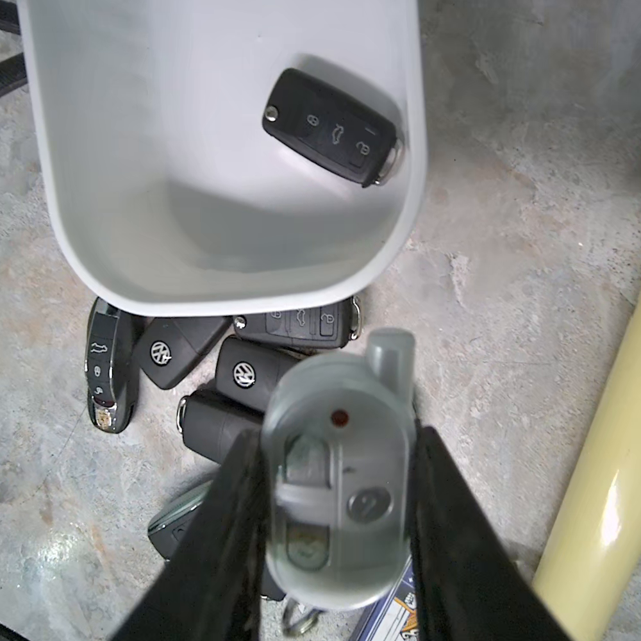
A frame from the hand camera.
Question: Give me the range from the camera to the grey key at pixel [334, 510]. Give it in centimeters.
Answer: 8.4 cm

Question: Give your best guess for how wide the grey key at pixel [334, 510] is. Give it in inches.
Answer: 1.1 in

